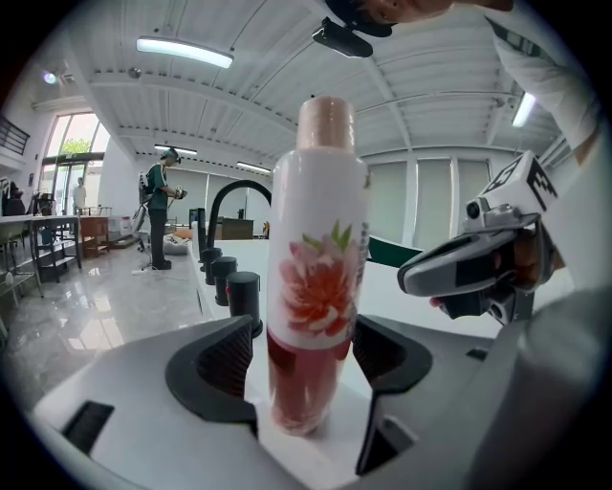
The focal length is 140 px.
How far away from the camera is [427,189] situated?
2695 millimetres

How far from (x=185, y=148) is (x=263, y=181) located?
9.572ft

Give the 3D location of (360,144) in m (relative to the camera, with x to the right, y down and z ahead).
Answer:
(1.457, -2.666, 3.258)

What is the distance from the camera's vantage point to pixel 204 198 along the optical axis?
4692 millimetres

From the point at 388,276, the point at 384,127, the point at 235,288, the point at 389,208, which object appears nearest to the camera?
the point at 235,288

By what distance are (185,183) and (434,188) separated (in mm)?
7650

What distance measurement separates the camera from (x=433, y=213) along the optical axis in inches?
105.23

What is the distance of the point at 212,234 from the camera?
1.287ft

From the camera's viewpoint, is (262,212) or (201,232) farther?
(262,212)

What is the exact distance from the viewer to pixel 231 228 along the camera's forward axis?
1974mm

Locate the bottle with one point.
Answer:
(318, 268)

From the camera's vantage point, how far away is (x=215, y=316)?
0.212 m

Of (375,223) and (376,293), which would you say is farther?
(375,223)

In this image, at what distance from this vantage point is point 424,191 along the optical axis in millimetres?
2766

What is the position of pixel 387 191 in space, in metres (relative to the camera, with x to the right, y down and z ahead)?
(2.168, -1.386, 3.362)

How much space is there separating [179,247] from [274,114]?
3.407m

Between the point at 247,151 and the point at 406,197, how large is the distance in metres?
4.771

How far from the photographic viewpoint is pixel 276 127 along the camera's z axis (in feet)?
9.270
